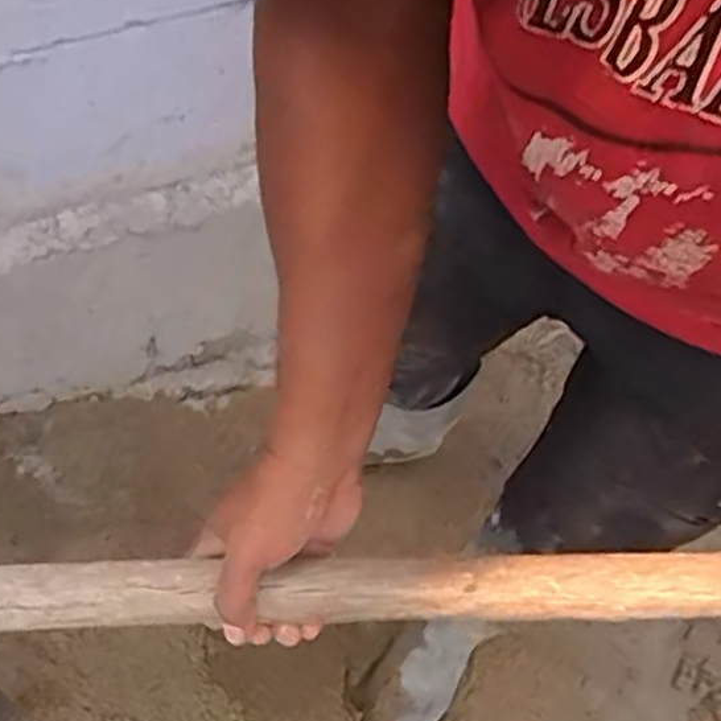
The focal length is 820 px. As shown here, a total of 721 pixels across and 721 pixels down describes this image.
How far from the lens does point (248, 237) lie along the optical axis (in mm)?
1082

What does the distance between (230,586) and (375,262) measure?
20.0cm

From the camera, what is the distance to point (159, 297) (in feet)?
3.649

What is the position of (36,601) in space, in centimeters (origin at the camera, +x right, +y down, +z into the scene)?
(-20.7, 15.3, 48.2)

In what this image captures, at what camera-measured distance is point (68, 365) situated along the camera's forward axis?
1126mm

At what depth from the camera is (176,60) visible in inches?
35.44

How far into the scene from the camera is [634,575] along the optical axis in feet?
1.659

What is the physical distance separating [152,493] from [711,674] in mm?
878

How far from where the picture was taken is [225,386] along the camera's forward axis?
1.315 m

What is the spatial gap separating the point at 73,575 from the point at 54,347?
65.7 centimetres

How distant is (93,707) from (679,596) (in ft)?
2.001

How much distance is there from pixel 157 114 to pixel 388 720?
0.784m

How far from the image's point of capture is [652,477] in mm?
643

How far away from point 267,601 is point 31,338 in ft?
2.295

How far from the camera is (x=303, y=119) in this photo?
42.8 cm

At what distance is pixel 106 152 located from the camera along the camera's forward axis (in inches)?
36.67

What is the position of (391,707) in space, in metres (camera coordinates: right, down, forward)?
(0.041, 0.464, 1.040)

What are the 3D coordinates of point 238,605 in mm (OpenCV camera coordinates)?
(-73, 146, 462)
